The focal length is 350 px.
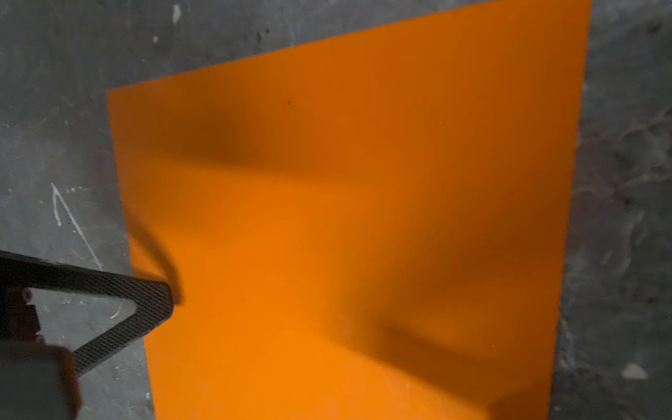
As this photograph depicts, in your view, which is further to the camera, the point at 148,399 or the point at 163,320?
the point at 148,399

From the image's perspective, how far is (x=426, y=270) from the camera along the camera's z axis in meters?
0.094

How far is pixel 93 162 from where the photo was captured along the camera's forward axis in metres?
0.201

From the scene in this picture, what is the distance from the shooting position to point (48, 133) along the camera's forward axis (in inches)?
8.96

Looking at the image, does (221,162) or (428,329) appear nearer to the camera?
(428,329)

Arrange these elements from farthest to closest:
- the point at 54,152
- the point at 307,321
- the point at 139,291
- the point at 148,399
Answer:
the point at 54,152, the point at 148,399, the point at 139,291, the point at 307,321

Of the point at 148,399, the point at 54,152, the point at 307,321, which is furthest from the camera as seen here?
the point at 54,152

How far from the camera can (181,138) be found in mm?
153

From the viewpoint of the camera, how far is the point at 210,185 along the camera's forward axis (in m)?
0.146

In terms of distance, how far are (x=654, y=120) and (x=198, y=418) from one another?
0.207m

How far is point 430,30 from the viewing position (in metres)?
0.089

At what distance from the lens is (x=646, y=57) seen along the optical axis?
0.064 metres

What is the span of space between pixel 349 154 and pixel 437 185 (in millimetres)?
29

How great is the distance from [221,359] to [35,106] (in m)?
0.187

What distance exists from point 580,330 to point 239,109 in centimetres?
12.3

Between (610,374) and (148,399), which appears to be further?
(148,399)

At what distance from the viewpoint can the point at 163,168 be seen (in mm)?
163

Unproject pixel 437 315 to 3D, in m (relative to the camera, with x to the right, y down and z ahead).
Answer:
(0.029, 0.028, 0.093)

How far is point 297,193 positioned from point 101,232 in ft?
0.477

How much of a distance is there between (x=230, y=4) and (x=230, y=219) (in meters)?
0.069

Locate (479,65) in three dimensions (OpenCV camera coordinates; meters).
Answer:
(0.034, -0.032, 0.082)

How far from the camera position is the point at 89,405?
0.258 m

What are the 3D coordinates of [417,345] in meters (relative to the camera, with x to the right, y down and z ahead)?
(0.024, 0.038, 0.098)
